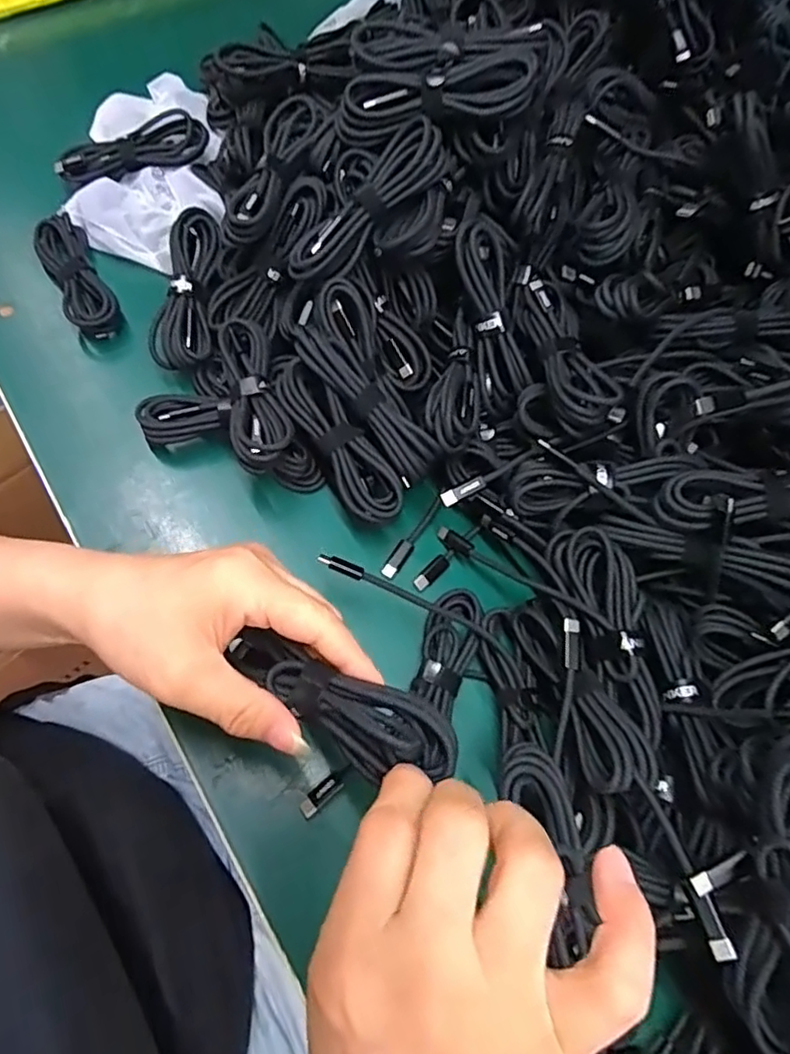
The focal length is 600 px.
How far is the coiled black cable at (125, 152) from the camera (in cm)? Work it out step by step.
Edges: (65, 182), (206, 127)
Actual size: about 11.6 cm
Apparent size = sqrt((206 - 65)^2 + (182 - 127)^2) = 151 px
Depth = focal length * actual size / apparent size = 600 * 11.6 / 151 = 46.1 cm
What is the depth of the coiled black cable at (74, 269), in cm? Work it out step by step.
Edges: (47, 217), (108, 340)
Actual size: about 9.8 cm
Apparent size = sqrt((108 - 47)^2 + (340 - 217)^2) = 137 px
Depth = focal length * actual size / apparent size = 600 * 9.8 / 137 = 42.9 cm
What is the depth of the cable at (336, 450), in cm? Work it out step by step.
Edges: (275, 367), (394, 520)
Actual size: about 11.6 cm
Apparent size = sqrt((394 - 275)^2 + (520 - 367)^2) = 194 px
Depth = focal length * actual size / apparent size = 600 * 11.6 / 194 = 35.9 cm
